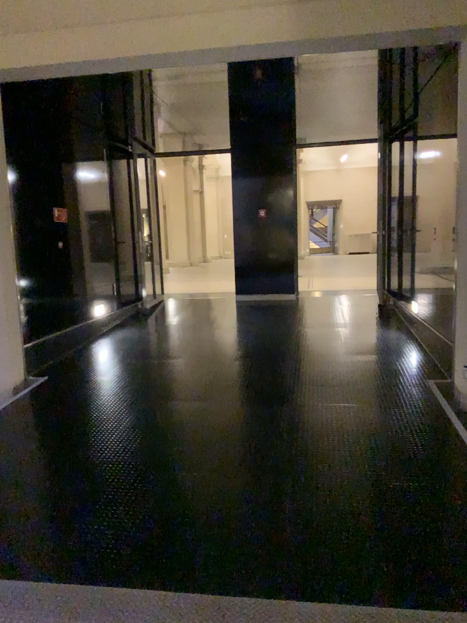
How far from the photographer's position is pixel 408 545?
238cm

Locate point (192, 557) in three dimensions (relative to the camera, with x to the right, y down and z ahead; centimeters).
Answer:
(-18, 115, 237)

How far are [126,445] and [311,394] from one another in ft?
4.96

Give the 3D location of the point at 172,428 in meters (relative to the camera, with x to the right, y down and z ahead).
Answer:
(-0.43, 0.89, 3.74)

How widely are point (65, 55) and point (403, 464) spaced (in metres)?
4.07

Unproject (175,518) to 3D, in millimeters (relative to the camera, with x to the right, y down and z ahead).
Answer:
(-298, 1111, 2691)

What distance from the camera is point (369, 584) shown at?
7.08 ft

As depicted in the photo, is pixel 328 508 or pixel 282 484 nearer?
pixel 328 508

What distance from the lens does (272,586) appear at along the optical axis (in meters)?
2.13

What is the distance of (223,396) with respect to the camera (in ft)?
13.9

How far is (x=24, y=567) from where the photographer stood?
7.72 feet

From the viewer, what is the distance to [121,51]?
168 inches

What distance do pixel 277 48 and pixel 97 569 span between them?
379cm

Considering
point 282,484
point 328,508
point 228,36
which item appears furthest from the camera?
point 228,36

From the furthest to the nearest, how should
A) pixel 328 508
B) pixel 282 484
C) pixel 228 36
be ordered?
pixel 228 36 → pixel 282 484 → pixel 328 508

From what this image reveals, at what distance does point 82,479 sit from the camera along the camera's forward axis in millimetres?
3102

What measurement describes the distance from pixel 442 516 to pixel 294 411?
148 centimetres

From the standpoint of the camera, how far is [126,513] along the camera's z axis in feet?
9.07

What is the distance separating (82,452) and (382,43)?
3741 mm

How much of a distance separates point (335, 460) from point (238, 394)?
1264 millimetres

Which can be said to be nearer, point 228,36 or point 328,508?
point 328,508

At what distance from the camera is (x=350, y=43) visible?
13.3ft
